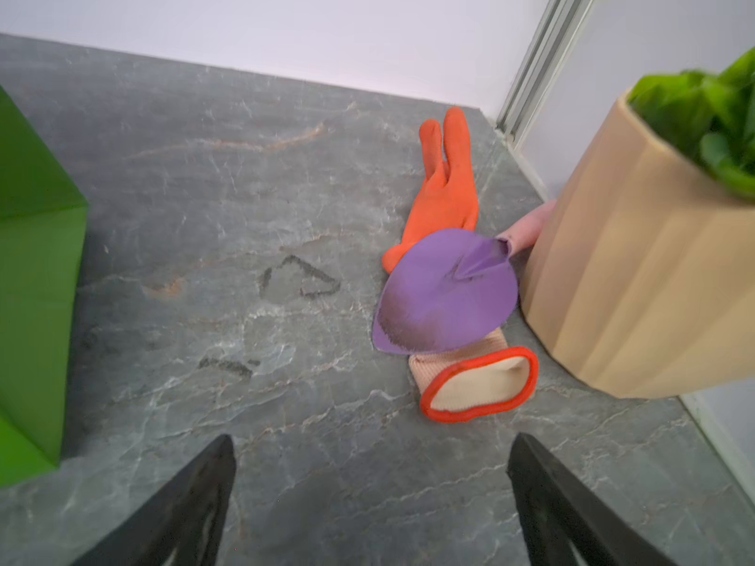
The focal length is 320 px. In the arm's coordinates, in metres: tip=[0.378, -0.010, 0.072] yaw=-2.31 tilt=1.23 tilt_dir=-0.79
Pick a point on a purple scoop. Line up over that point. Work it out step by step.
Purple scoop: pixel (445, 294)
Where the gripper would land: (352, 499)
Offset right in the picture ~ 0.051 m
Offset up in the picture ~ 0.099 m
Picture right, in the arm's axes = (cos(yaw), sin(yaw)) = (cos(-2.31), sin(-2.31)) = (-0.674, -0.739)
Picture up, in the arm's axes = (-sin(yaw), cos(yaw)) = (0.739, -0.674)
Move = offset right * picture right + offset up * picture up = 0.051 * (-0.674, -0.739) + 0.099 * (0.739, -0.674) = (0.039, -0.104) m
Goal = tip + move = (0.378, -0.010) + (0.039, -0.104) = (0.417, -0.114) m
Length of the move = sqrt(0.039**2 + (-0.104)**2) = 0.111 m
Lined up before the move (within 0.02 m)? 0.111 >= 0.02, so no
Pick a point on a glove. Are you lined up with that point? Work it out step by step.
Glove: pixel (447, 186)
Where the gripper would land: (352, 499)
Offset right in the picture ~ 0.058 m
Offset up in the picture ~ 0.183 m
Picture right, in the arm's axes = (cos(yaw), sin(yaw)) = (cos(-2.31), sin(-2.31)) = (-0.674, -0.739)
Picture up, in the arm's axes = (-sin(yaw), cos(yaw)) = (0.739, -0.674)
Move = offset right * picture right + offset up * picture up = 0.058 * (-0.674, -0.739) + 0.183 * (0.739, -0.674) = (0.096, -0.166) m
Goal = tip + move = (0.378, -0.010) + (0.096, -0.166) = (0.474, -0.176) m
Length of the move = sqrt(0.096**2 + (-0.166)**2) = 0.192 m
Lined up (within 0.02 m)? 0.192 >= 0.02, so no
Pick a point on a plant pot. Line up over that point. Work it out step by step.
Plant pot: pixel (651, 304)
Where the gripper would land: (352, 499)
Offset right in the picture ~ 0.133 m
Offset up in the picture ~ 0.067 m
Picture right, in the arm's axes = (cos(yaw), sin(yaw)) = (cos(-2.31), sin(-2.31)) = (-0.674, -0.739)
Picture up, in the arm's axes = (-sin(yaw), cos(yaw)) = (0.739, -0.674)
Move = offset right * picture right + offset up * picture up = 0.133 * (-0.674, -0.739) + 0.067 * (0.739, -0.674) = (-0.040, -0.143) m
Goal = tip + move = (0.378, -0.010) + (-0.040, -0.143) = (0.338, -0.153) m
Length of the move = sqrt((-0.040)**2 + (-0.143)**2) = 0.148 m
Lined up before the move (within 0.02 m)? 0.148 >= 0.02, so no
